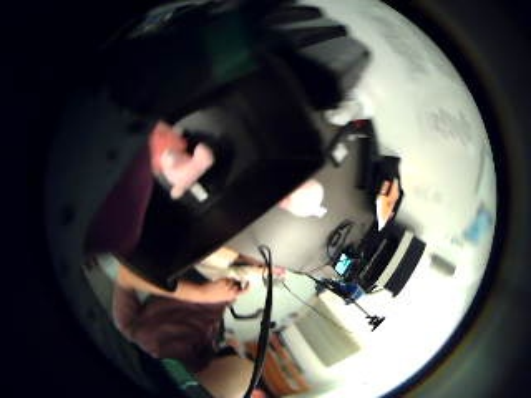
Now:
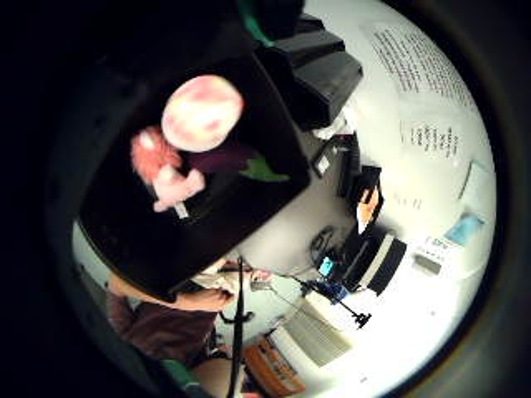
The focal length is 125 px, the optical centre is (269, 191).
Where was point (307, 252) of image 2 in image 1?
[324, 249]
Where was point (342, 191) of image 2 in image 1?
[362, 182]
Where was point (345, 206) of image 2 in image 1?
[365, 199]
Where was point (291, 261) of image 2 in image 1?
[306, 257]
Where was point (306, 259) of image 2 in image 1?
[322, 256]
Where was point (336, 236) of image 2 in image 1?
[354, 232]
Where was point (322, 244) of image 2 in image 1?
[339, 240]
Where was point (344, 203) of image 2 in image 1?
[363, 196]
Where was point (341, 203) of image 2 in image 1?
[360, 195]
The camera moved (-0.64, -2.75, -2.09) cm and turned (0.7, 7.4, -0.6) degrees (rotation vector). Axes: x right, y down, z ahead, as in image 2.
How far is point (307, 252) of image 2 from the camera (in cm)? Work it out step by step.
In image 1: (324, 249)
Lens distortion: too large to triangulate
Depth by eye ≈ 48.3 cm
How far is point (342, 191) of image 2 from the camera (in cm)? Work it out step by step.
In image 1: (362, 182)
Lens distortion: too large to triangulate
Depth by eye ≈ 52.5 cm
